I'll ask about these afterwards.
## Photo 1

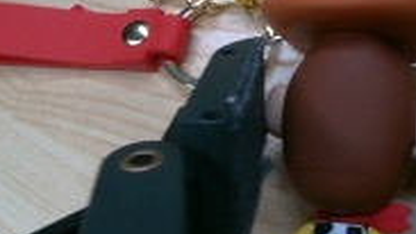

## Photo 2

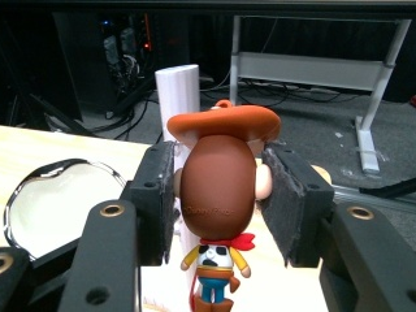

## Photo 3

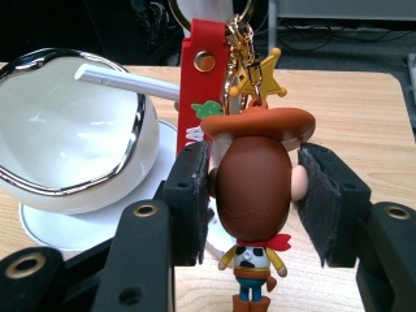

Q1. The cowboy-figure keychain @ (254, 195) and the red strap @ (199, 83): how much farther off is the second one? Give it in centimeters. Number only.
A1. 3.8

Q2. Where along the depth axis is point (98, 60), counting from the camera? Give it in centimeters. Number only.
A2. 23.7

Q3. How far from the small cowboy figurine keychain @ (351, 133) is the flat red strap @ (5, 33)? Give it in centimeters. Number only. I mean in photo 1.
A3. 10.7

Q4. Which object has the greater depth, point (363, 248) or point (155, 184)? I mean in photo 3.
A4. point (155, 184)

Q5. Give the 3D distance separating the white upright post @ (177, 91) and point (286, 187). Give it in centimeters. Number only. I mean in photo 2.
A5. 7.2

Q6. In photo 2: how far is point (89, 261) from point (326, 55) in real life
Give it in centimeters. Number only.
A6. 196.6

